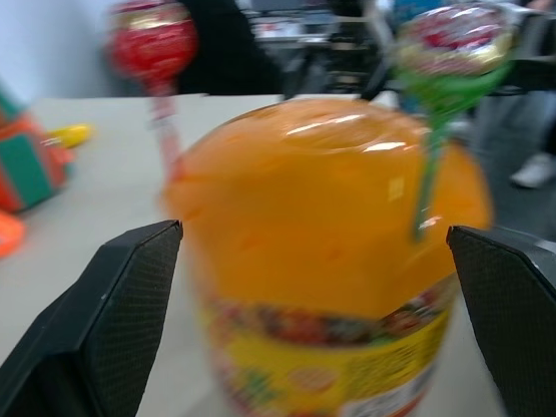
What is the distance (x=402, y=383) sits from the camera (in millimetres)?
145

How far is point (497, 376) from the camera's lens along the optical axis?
0.075m

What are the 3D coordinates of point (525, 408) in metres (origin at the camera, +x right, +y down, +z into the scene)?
(0.043, 0.035, 0.067)

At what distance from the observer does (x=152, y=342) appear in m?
0.079

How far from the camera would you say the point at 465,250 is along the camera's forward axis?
93 millimetres

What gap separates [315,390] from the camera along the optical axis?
141 millimetres

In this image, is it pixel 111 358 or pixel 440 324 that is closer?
pixel 111 358

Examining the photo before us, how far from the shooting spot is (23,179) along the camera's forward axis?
0.464m

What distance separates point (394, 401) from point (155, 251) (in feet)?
0.387

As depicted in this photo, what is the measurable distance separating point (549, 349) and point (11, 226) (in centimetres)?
51.2

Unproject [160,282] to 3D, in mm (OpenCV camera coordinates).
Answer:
(-25, 16, 85)

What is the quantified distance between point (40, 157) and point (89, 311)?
49.5cm

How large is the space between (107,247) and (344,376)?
96 millimetres

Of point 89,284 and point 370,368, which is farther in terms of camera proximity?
point 370,368

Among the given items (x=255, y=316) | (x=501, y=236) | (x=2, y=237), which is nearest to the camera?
(x=501, y=236)

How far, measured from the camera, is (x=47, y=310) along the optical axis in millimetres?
63

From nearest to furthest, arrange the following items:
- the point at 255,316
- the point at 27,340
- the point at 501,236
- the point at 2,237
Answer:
the point at 27,340 < the point at 501,236 < the point at 255,316 < the point at 2,237

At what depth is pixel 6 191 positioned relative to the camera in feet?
1.492

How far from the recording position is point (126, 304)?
67 millimetres

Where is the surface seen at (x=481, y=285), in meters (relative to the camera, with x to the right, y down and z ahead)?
(0.044, 0.017, 0.084)

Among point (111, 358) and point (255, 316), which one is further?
point (255, 316)

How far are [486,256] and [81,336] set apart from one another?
77 mm
